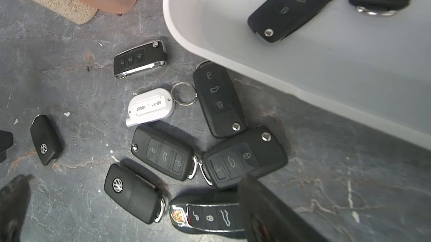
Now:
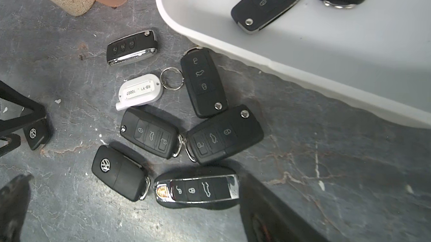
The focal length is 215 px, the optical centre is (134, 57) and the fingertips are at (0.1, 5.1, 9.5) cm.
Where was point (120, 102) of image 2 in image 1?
[130, 118]
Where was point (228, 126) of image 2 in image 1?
[248, 149]
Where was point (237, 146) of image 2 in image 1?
[258, 171]
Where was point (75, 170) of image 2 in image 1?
[87, 186]
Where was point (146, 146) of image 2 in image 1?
[159, 167]
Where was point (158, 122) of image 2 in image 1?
[171, 142]
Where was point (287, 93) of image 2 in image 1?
[314, 111]
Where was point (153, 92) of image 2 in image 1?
[164, 109]
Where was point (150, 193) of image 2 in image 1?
[166, 214]
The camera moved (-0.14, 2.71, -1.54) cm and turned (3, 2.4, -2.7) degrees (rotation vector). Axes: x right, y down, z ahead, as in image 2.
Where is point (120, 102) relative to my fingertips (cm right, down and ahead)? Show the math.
Same point in image 1: (130, 118)
Lens distortion: small
Corrected for the turn = (130, 118) rotated by (-3, -2.4, 2.7) degrees = (118, 130)
Shift in y = 130 - 102 = 28 px
Pixels from centre = 130 - 57 = 73 px
Depth = (focal length * move down - pixels from centre * move ahead) / shift = (215 * 2.71 - 73 * (-1.54)) / 28 = (582.65 - (-112.42)) / 28 = 695.07 / 28 = 24.8 cm
Right of the camera ≈ -1.6 cm
Down from the camera ≈ 4.8 cm
Offset = (right, down, depth) - fingertips = (-1.6, 4.8, 24.8) - (0.1, 5.1, 9.5) = (-1.7, -0.3, 15.3) cm
Would the fingertips close on that exact spot? no
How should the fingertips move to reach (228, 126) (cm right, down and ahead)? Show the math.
Same point in image 1: (248, 149)
Lens distortion: small
Corrected for the turn = (248, 149) rotated by (-3, -2.4, 2.7) degrees = (235, 166)
Shift in y = 166 - 126 = 40 px
Pixels from centre = 166 - 57 = 109 px
Depth = (focal length * move down - pixels from centre * move ahead) / shift = (215 * 2.71 - 109 * (-1.54)) / 40 = (582.65 - (-167.86)) / 40 = 750.51 / 40 = 18.8 cm
Right of the camera ≈ 8.3 cm
Down from the camera ≈ 5.6 cm
Offset = (right, down, depth) - fingertips = (8.3, 5.6, 18.8) - (0.1, 5.1, 9.5) = (8.2, 0.5, 9.3) cm
Would the fingertips close on that exact spot? no
